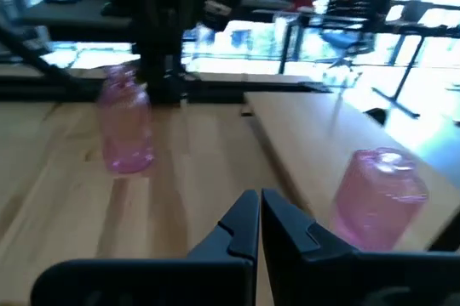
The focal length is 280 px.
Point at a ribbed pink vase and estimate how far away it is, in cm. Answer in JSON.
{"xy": [382, 196], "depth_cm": 20.6}
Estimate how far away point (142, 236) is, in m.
0.28
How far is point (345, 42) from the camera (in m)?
3.44
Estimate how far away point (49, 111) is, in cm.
46.5
